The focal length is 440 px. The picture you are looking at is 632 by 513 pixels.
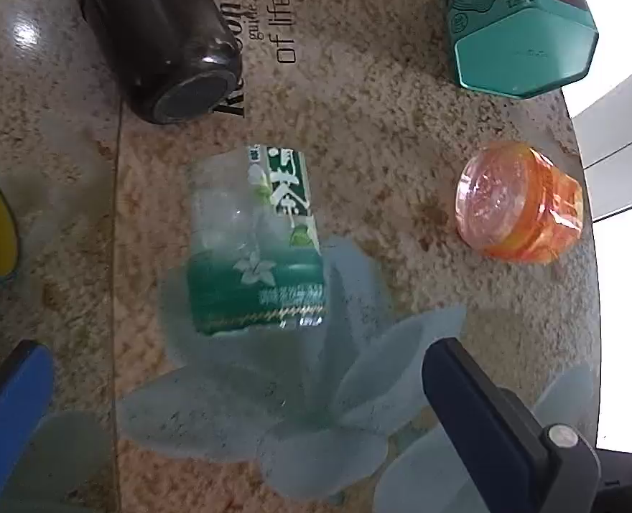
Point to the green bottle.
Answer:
[254,245]

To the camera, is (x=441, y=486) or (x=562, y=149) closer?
(x=441, y=486)

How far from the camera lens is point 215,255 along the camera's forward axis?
0.176 metres

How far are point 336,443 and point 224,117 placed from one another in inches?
7.75

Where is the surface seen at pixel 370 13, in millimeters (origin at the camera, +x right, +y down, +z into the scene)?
(43, -166, 272)

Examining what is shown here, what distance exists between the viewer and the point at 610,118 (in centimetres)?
54.6

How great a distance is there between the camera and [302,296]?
0.591ft

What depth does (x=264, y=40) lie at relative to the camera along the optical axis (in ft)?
0.839

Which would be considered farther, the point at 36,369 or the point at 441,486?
the point at 441,486

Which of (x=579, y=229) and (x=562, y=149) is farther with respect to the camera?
(x=562, y=149)

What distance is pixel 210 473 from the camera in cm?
21.6

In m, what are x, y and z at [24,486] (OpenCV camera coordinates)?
(-0.164, 0.145, 0.195)

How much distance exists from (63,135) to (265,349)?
17.4 centimetres

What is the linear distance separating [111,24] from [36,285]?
15.1 centimetres

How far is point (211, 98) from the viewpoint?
0.716 feet

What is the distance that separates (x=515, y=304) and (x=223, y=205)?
0.191 meters

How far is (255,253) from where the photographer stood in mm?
174

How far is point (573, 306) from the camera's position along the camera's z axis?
26.7 centimetres
